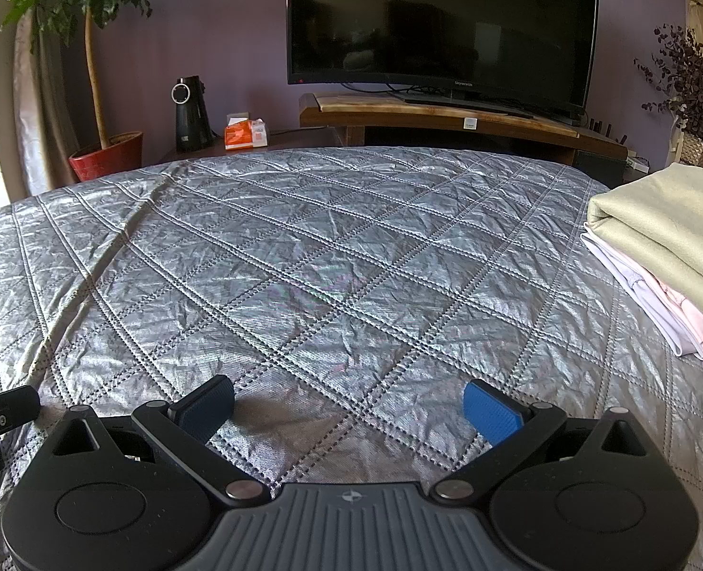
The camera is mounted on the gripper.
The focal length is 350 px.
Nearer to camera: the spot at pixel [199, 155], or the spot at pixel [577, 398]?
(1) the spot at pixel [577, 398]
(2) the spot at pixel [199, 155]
(1) the spot at pixel [577, 398]

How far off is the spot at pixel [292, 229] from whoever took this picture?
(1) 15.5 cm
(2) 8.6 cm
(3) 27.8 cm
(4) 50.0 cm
(3) 27.8 cm

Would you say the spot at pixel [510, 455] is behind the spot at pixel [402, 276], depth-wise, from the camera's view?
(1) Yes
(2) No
(2) No

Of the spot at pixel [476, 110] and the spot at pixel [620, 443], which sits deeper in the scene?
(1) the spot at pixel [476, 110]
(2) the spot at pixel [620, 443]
(1) the spot at pixel [476, 110]

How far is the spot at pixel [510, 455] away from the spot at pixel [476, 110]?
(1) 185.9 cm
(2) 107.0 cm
(2) 107.0 cm

